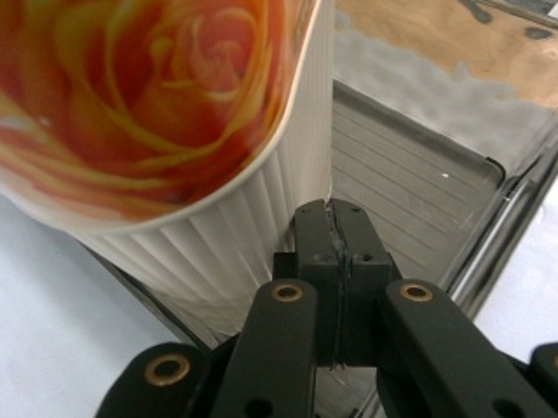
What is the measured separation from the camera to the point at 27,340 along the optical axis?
0.17 metres

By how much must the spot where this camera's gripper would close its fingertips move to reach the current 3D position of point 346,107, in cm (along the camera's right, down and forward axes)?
(2.5, -6.4, 10.1)

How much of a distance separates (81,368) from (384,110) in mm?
194

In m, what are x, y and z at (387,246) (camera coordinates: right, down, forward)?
(0.051, 0.017, 0.174)

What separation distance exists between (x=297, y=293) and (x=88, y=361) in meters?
0.14

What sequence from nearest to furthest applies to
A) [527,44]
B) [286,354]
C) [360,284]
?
[286,354]
[360,284]
[527,44]

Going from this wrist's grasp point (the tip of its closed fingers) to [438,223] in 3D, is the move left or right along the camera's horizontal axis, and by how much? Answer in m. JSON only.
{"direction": "right", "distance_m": 0.062}

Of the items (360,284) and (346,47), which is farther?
(346,47)

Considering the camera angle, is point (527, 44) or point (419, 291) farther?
point (527, 44)

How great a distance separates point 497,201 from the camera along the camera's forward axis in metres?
0.17

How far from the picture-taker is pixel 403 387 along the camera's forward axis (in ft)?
0.21

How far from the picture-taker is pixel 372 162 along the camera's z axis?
0.640 feet

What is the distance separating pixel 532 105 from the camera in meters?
0.15

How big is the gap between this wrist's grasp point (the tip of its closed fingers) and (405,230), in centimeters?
8.0

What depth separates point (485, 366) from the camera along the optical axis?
0.169 ft

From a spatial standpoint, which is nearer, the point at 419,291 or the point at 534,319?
the point at 419,291

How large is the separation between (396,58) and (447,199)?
73mm

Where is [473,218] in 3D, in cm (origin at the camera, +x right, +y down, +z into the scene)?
(9.2, 0.5, 17.6)

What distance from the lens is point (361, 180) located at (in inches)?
7.53

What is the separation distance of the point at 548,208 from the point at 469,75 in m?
0.07

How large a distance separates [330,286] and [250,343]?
0.082ft

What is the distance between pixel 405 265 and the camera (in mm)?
169

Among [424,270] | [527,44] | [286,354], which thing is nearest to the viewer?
[286,354]

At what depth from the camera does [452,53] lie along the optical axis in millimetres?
159

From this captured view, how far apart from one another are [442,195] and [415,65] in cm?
6.4

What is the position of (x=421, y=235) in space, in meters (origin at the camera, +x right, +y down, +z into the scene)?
(0.067, 0.013, 0.175)

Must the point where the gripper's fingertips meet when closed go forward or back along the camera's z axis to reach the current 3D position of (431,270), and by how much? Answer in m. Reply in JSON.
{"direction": "forward", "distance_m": 0.055}
